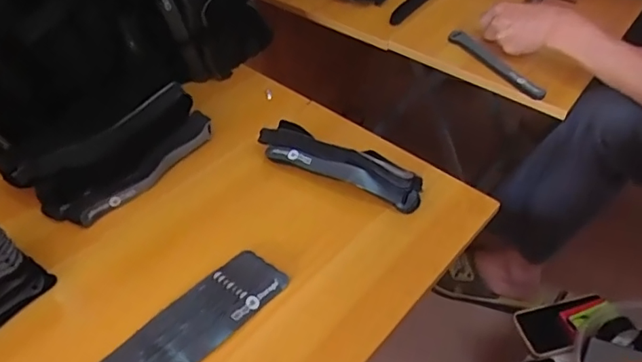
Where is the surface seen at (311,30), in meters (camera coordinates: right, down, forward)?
(-0.022, -0.332, 1.128)

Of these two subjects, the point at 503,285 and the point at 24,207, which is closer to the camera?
the point at 24,207

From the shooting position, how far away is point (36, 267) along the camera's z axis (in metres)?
0.503

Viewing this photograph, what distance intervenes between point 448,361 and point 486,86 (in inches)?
21.77

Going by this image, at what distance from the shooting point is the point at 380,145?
26.14 inches

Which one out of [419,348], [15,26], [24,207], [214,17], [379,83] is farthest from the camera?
[379,83]

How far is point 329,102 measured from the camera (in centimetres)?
135.1

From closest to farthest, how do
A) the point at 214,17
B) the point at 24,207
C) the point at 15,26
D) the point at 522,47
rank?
1. the point at 15,26
2. the point at 24,207
3. the point at 214,17
4. the point at 522,47

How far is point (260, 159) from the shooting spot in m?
0.631

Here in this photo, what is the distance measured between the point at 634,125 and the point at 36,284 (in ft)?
2.492

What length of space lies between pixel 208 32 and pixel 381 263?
1.298 feet

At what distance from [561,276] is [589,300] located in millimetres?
792

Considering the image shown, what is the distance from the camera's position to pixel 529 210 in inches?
33.12

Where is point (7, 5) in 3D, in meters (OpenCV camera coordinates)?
(-0.291, -0.162, 0.476)

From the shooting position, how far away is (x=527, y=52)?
761 millimetres

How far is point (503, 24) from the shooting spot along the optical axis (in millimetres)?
762

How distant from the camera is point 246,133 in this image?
2.139 feet

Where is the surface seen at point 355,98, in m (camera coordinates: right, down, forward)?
(0.090, -0.212, 1.302)

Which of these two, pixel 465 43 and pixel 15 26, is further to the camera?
pixel 465 43

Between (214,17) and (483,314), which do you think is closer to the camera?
(214,17)

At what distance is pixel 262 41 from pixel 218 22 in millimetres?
111

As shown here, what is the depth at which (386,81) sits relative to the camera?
3.884 ft

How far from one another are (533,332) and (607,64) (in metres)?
0.438
